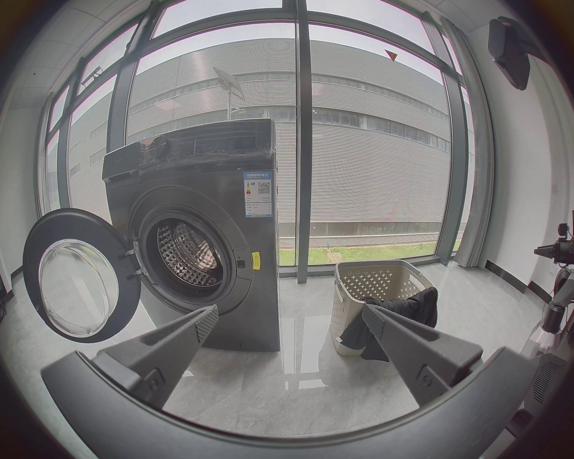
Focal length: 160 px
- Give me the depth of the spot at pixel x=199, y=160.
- Roughly 0.314 m
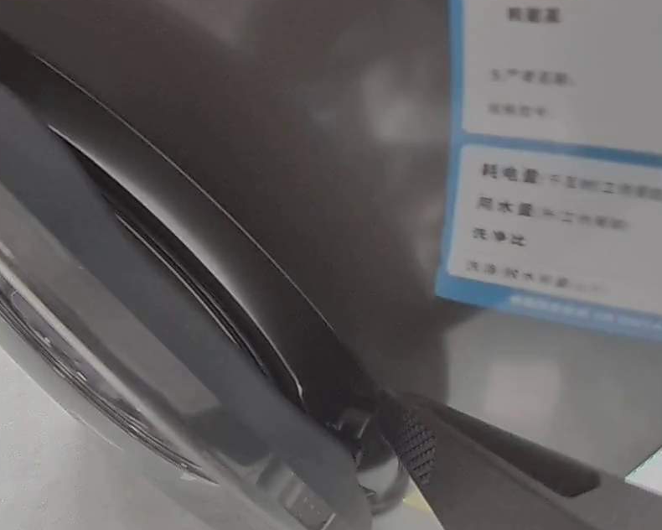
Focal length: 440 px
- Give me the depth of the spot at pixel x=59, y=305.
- Roughly 0.064 m
